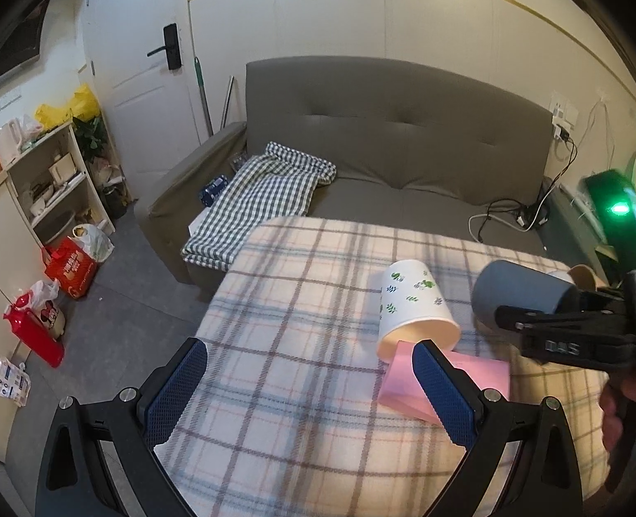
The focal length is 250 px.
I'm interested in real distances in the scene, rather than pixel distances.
distance from the spot at <383, 138> to the spot at <267, 218> is roughly 466 mm
The camera sees the spot at <340, 61> at a depth of 642 mm.
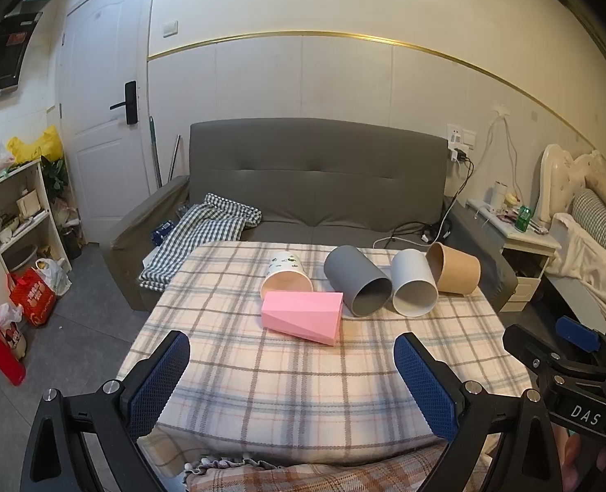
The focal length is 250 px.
distance from the spot at <149, 439> to the spot at <254, 456> is roughly 125 mm
The camera sees the spot at <367, 96> at a depth of 931 mm.
